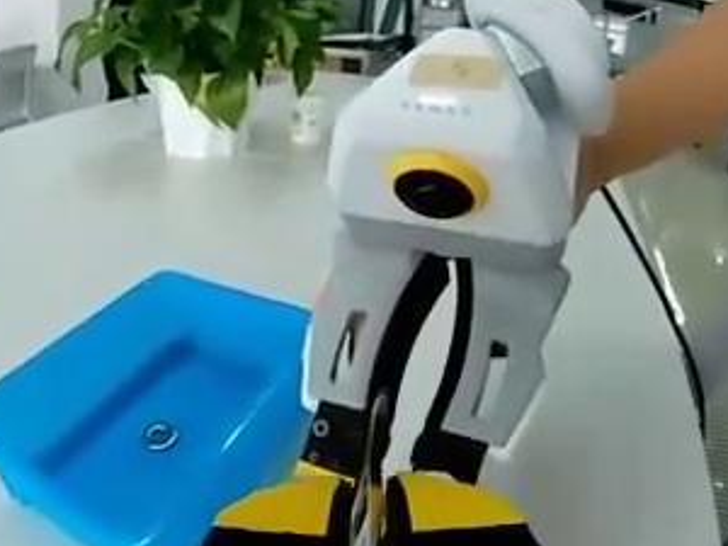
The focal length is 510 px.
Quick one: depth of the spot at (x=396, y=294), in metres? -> 0.161 meters
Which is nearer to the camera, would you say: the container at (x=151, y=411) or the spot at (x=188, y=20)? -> The container at (x=151, y=411)
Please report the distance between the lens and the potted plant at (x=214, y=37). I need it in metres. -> 0.583 meters
